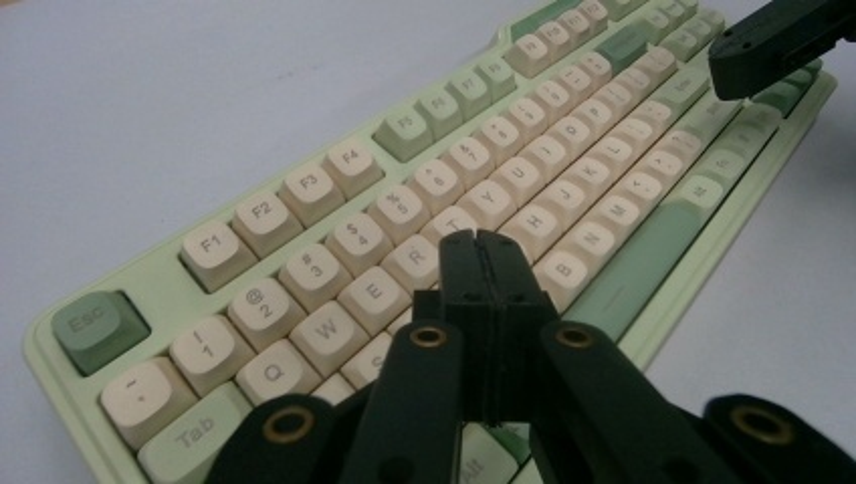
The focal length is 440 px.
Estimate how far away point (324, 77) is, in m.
0.25
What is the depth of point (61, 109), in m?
0.22
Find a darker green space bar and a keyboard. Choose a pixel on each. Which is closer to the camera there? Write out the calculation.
Darker green space bar: pixel (608, 307), depth ≈ 14.3 cm
Keyboard: pixel (572, 146), depth ≈ 18.5 cm
Comparison: 14.3 < 18.5
Closer to the camera: darker green space bar
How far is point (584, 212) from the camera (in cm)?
17.2
